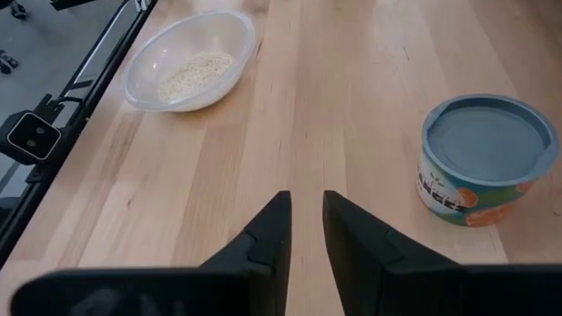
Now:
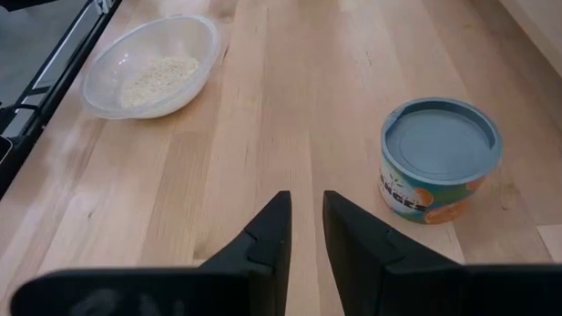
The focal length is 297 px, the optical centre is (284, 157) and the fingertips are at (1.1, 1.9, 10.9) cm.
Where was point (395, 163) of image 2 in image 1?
[437, 162]
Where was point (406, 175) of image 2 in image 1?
[449, 174]
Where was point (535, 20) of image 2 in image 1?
out of view
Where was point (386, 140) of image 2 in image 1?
[428, 138]
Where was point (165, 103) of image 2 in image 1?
[200, 97]
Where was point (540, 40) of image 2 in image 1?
out of view
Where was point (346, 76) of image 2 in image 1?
[383, 72]
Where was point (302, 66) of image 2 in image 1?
[337, 61]
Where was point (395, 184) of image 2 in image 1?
[436, 183]
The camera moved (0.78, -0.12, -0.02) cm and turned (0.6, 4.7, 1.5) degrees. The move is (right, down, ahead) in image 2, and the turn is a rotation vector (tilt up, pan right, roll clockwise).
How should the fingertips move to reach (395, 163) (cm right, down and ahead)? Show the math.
Match in image 1: (437, 162)
Lens distortion: small, but the shift is too small to rely on once the turn is undone
Depth by eye ≈ 17.2 cm
Right of the camera = (x − centre x) × depth / focal length = (395 − 284) × 17.2 / 297 = 6.4 cm
Down from the camera = (y − centre y) × depth / focal length = (163 − 157) × 17.2 / 297 = 0.3 cm
Offset = (right, down, depth) − fingertips = (6.4, 0.3, 17.2) − (1.1, 1.9, 10.9) = (5.3, -1.6, 6.3) cm
Between the fingers? no
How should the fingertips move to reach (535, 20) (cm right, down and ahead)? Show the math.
Match in image 1: out of view, so can't triangulate
Depth by eye ≈ 22.6 cm
Right of the camera ≈ 19.4 cm
Down from the camera ≈ -10.6 cm
Offset = (right, down, depth) − fingertips = (19.4, -10.6, 22.6) − (1.1, 1.9, 10.9) = (18.3, -12.5, 11.7) cm
Between the fingers? no
